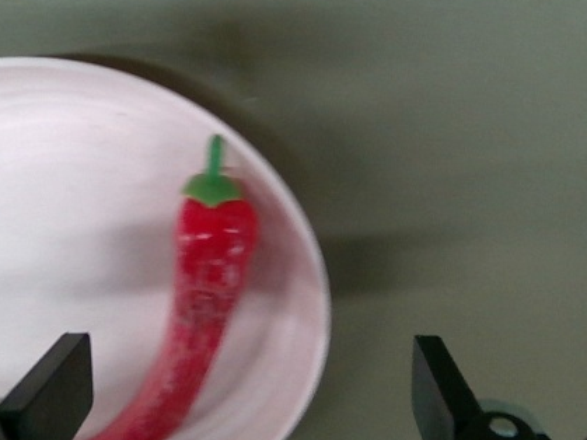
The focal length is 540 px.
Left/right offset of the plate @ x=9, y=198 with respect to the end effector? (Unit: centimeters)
Left by 9.5 cm.
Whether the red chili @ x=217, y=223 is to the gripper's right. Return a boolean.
False
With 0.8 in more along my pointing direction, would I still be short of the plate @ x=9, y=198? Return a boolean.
True
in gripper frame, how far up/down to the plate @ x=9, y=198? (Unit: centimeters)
Up by 3.8 cm.
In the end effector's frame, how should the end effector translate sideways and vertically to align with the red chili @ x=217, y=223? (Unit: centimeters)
Left by 1.4 cm, up by 3.2 cm.
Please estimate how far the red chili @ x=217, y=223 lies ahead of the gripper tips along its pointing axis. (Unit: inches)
Approx. 1.1 in.
